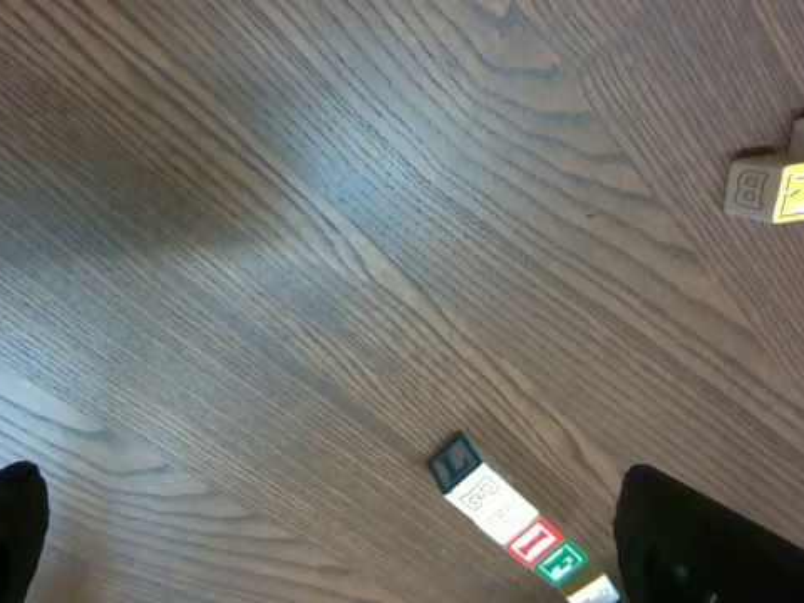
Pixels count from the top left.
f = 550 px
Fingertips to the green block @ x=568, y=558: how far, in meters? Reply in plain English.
The green block @ x=568, y=558 sits 0.314 m from the gripper's fingertips.
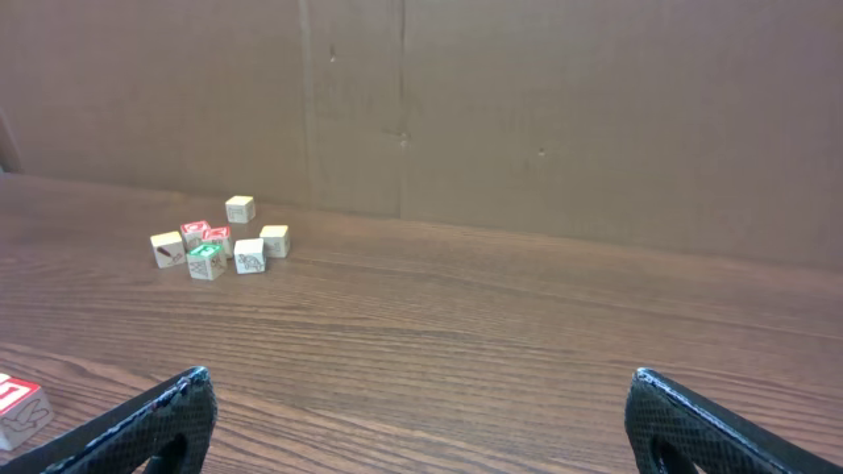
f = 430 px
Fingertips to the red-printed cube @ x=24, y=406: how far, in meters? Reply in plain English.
The red-printed cube @ x=24, y=406 sits 0.334 m from the gripper's fingertips.
